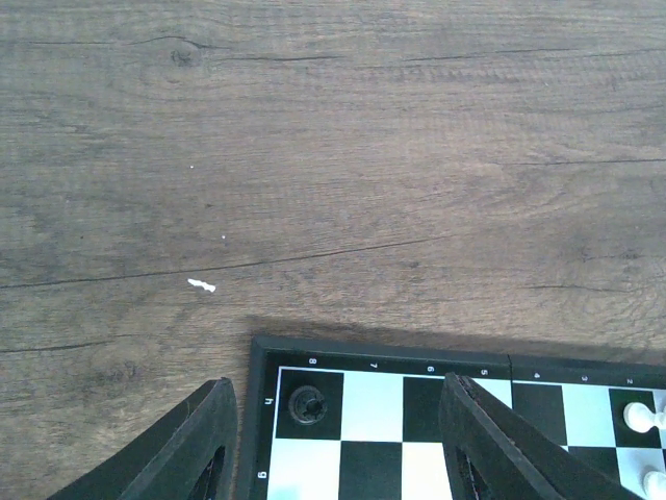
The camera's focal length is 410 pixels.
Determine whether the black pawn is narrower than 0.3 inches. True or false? false
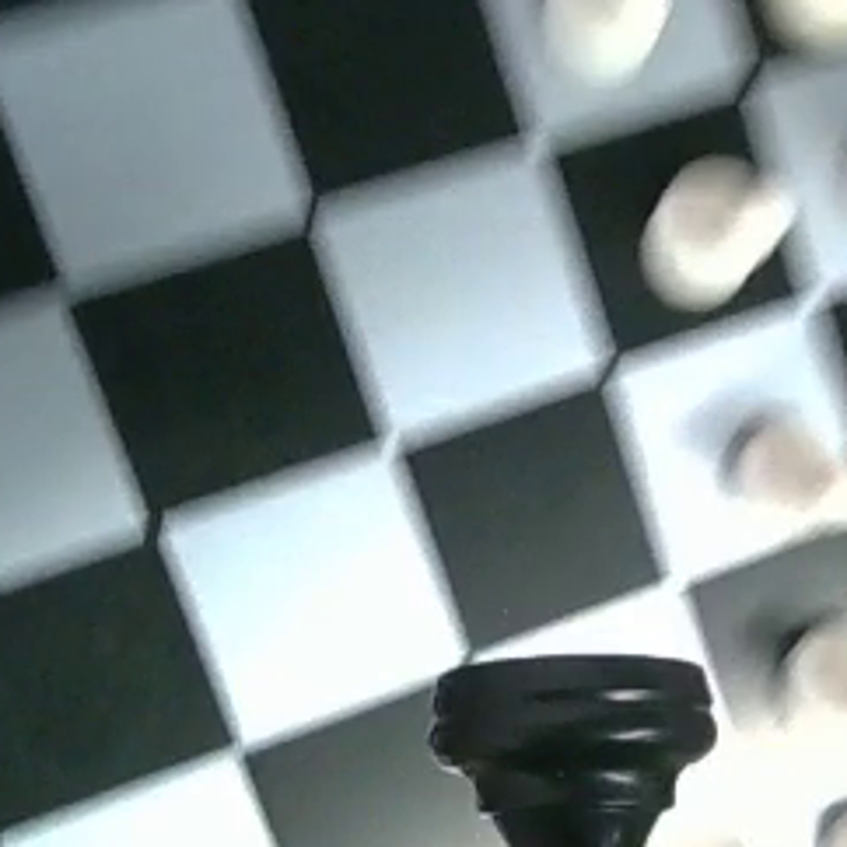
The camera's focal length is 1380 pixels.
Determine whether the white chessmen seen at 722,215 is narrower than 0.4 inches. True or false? false
